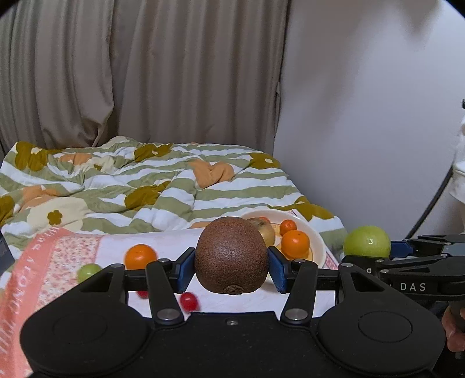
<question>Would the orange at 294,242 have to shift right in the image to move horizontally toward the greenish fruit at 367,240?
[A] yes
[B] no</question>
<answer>[A] yes</answer>
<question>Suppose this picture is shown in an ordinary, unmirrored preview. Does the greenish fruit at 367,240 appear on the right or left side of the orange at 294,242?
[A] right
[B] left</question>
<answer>[A] right</answer>
